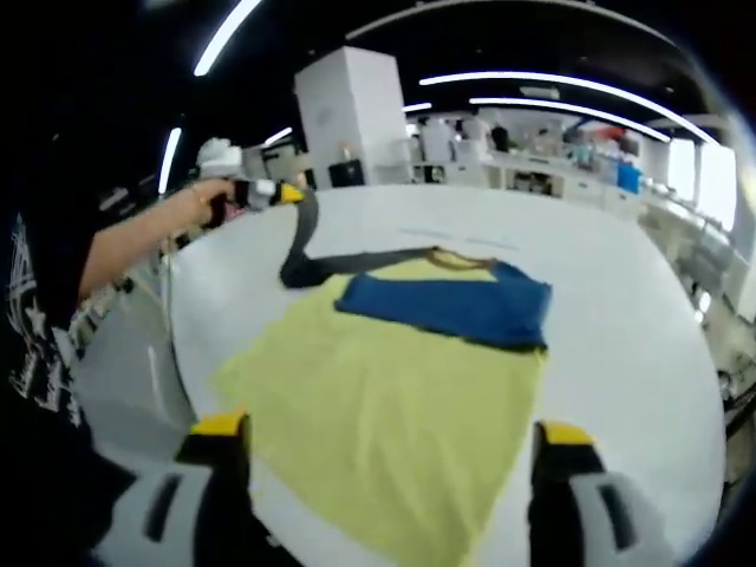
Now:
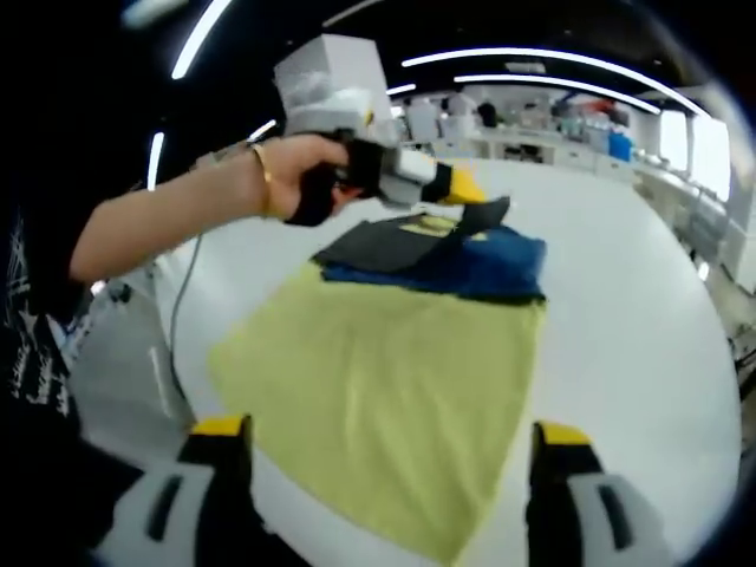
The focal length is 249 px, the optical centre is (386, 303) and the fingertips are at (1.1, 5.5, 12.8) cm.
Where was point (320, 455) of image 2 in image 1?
[327, 477]
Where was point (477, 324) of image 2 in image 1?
[481, 368]
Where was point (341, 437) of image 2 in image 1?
[347, 462]
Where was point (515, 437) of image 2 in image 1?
[511, 470]
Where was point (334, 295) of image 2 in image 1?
[345, 326]
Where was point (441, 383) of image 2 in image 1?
[443, 421]
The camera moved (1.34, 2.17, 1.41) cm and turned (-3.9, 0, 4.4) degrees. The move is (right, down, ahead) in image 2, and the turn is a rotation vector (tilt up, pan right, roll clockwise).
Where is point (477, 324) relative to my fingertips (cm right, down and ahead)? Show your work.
Same point in image 1: (481, 368)
Lens distortion: too large to triangulate
Estimated depth: about 22.3 cm
Right of the camera: about 8.6 cm
Down from the camera: about 1.9 cm
From the fingertips = (right, down, depth) - fingertips = (8.6, 1.9, 22.3) - (1.1, 5.5, 12.8) = (7.5, -3.6, 9.5) cm
Between the fingers? no
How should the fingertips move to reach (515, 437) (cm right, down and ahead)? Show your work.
Same point in image 1: (511, 470)
Lens distortion: too large to triangulate
Estimated depth: about 13.7 cm
Right of the camera: about 8.9 cm
Down from the camera: about 9.3 cm
From the fingertips = (right, down, depth) - fingertips = (8.9, 9.3, 13.7) - (1.1, 5.5, 12.8) = (7.8, 3.8, 0.9) cm
Between the fingers? no
